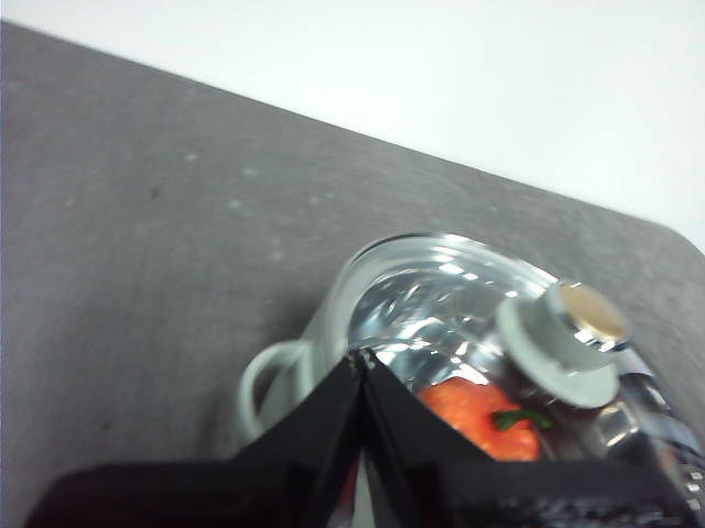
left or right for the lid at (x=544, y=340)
right
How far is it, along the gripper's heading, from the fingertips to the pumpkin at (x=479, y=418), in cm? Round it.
13 centimeters
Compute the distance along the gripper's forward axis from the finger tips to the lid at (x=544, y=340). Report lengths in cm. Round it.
10 centimeters
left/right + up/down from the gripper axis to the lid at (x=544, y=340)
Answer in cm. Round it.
right 9 centimeters, down 5 centimeters
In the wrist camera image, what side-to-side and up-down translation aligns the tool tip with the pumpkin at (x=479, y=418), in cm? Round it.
right 7 centimeters, down 12 centimeters
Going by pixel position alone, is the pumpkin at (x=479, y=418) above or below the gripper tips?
below
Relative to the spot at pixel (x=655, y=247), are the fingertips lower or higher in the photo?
lower
